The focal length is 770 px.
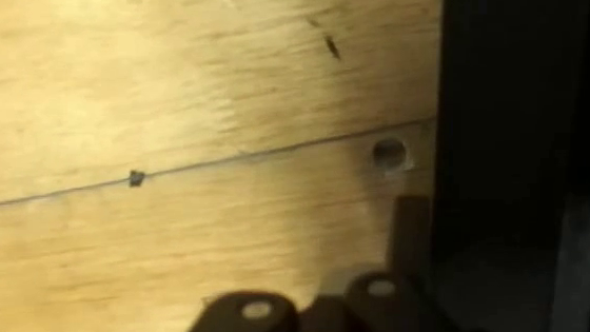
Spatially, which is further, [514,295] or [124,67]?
[124,67]

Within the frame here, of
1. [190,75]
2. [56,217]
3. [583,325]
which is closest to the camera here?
[583,325]

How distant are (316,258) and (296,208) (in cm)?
1.7

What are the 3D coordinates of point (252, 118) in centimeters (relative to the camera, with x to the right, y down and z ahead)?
(-1.1, -1.3, 21.2)

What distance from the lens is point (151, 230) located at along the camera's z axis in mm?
228

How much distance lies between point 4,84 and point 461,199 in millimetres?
133

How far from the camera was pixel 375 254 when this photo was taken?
0.729 ft

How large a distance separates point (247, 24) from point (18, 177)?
77 mm

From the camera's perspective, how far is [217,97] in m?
0.21

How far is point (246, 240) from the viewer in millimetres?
226

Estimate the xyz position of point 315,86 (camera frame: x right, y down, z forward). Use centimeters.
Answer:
(0.6, -2.1, 20.7)

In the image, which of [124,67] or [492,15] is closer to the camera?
[492,15]

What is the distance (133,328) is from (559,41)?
0.16 metres

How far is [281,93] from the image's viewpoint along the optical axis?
20.9cm

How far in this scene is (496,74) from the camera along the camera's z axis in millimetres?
130

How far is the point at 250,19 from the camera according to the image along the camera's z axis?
0.20m

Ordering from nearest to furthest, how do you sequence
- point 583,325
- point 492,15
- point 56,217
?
point 492,15 → point 583,325 → point 56,217

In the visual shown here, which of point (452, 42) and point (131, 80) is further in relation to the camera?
point (131, 80)

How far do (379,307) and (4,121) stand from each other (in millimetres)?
142

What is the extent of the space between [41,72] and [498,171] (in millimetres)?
131

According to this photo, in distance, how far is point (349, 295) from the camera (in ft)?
0.40

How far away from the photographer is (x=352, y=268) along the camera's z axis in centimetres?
22.4

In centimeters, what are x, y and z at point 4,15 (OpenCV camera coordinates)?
(-7.2, -3.9, 21.2)
